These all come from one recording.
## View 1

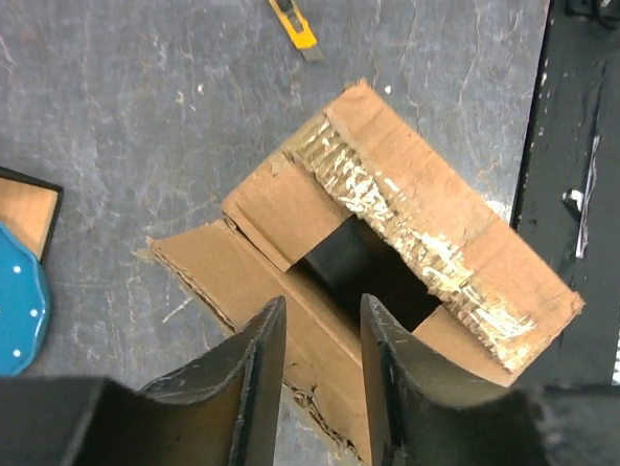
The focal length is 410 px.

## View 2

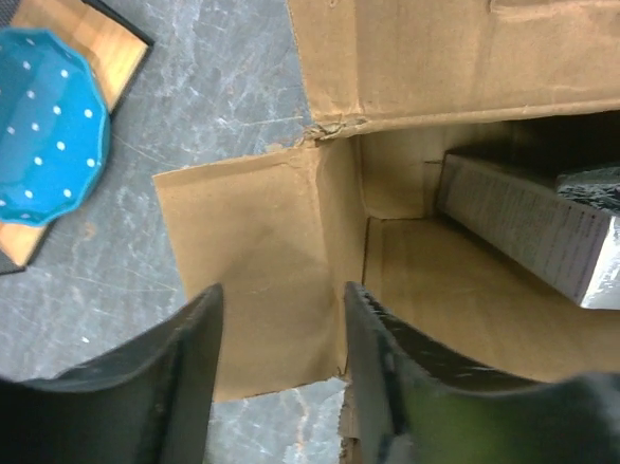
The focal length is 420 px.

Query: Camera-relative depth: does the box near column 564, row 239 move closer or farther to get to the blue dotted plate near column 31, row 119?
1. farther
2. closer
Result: 1
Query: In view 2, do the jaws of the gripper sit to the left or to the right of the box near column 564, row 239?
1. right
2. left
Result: 2
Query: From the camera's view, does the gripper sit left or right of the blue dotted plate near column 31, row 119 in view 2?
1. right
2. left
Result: 1
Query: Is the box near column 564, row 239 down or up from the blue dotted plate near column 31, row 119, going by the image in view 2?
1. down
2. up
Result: 1
